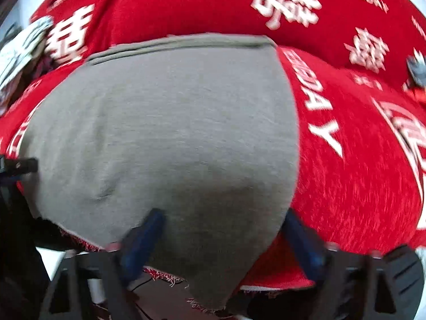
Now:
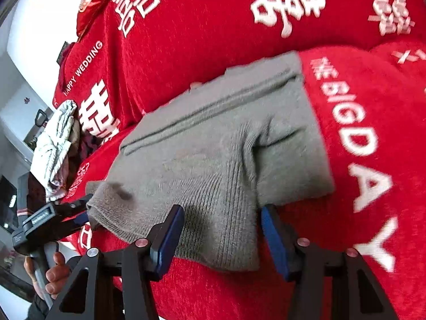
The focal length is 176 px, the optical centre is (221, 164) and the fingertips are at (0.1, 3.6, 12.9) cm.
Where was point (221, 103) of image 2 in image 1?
[206, 40]
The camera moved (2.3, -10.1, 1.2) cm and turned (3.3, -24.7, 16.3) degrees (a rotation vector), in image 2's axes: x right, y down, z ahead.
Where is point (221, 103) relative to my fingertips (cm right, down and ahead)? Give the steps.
In image 1: (206, 40)
Lens distortion: too large to triangulate
Depth by eye ≈ 23.6 cm
Right of the camera ≈ 0.0 cm
Down from the camera ≈ -8.5 cm
From the fingertips = (right, down, depth) - fingertips = (0.0, -8.5, 23.6) - (0.1, 3.6, 12.9) = (-0.1, -12.1, 10.7) cm
Would closing now pinch that exact spot? no
